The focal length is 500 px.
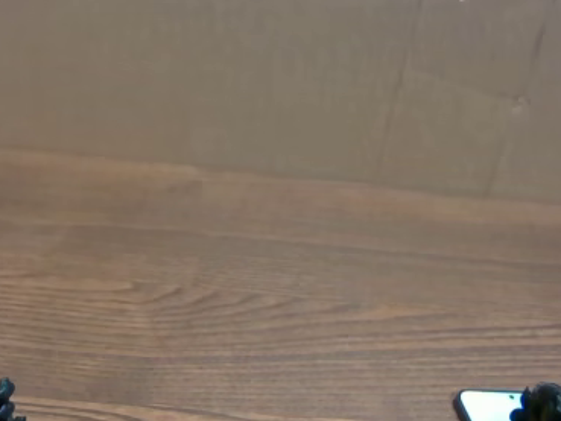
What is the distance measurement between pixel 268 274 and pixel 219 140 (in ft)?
0.795

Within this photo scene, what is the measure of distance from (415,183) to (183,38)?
0.336 m

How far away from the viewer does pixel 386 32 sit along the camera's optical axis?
0.569 meters

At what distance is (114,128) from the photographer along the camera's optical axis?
60.2cm

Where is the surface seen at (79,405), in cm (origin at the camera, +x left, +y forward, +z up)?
(12.0, 28.1, -11.6)

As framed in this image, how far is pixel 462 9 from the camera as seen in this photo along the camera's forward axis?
56.2cm

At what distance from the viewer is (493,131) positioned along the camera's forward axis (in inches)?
24.49

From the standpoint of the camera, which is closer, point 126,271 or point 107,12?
point 126,271

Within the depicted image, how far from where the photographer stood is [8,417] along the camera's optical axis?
87 millimetres

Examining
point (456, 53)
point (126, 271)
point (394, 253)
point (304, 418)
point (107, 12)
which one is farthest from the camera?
point (456, 53)

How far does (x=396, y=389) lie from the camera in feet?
1.075

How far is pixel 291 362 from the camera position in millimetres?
337

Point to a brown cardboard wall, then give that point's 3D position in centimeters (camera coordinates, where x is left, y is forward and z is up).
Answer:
(221, 69), at (6.9, 57.8, 16.3)

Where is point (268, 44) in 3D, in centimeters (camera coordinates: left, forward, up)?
(1.5, 56.8, 18.7)

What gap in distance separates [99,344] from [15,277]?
108 mm

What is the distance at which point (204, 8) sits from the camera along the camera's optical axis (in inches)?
21.62

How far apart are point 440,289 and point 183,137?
1.147 ft

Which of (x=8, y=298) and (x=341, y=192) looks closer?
(x=8, y=298)
